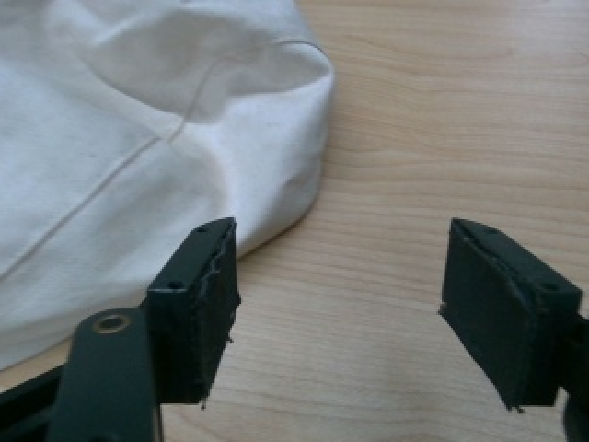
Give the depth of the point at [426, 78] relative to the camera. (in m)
0.222

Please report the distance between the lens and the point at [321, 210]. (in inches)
7.0

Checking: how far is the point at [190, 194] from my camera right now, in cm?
17.0

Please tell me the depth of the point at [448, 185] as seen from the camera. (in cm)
17.8

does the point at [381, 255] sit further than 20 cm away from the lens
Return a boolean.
False

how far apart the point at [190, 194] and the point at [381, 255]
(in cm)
8.4

